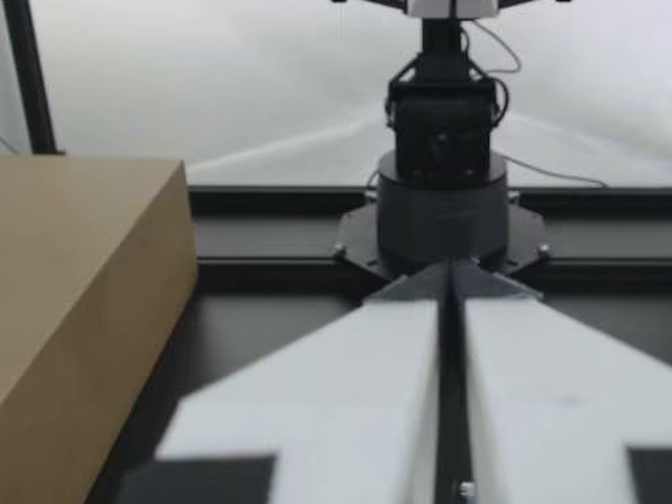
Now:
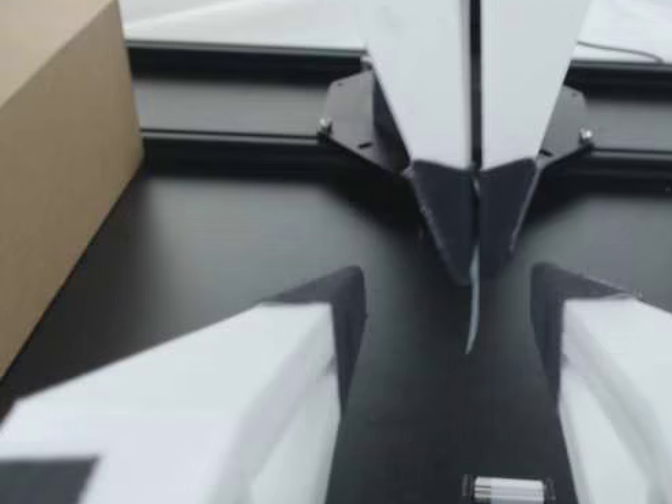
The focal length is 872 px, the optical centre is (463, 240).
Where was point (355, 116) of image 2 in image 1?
[363, 240]
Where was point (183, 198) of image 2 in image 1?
[232, 310]
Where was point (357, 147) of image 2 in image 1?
[367, 265]
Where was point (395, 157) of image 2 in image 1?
[396, 272]
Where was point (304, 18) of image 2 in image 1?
[315, 160]
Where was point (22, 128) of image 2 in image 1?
[128, 262]
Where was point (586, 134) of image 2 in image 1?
[543, 247]
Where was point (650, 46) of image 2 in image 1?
[598, 174]
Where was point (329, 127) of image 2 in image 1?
[343, 250]
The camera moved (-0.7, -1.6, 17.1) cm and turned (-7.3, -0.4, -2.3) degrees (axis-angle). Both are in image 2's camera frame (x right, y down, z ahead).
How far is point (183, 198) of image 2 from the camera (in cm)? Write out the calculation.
Match in image 1: (232, 310)
Lens distortion: small
With the camera's turn undone = (232, 310) rotated by (7.3, 0.4, 2.3) degrees = (238, 190)
Disparity in x = 238 - 183 = 55 px
Pixels from centre = 238 - 463 = -225 px
Depth = (focal length · move right - pixels from centre · move ahead) / disparity = (872 · (-0.7) - (-225) · 17.1) / 55 = (-610.4 - (-3847.5)) / 55 = 3237.1 / 55 = 58.9 cm
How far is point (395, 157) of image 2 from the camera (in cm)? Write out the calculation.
Match in image 1: (396, 272)
Lens distortion: small
With the camera's turn undone = (396, 272) rotated by (7.3, 0.4, 2.3) degrees = (403, 158)
Disparity in x = 403 - 395 = 8 px, too small to triangulate
Depth by eye ≈ 59.5 cm
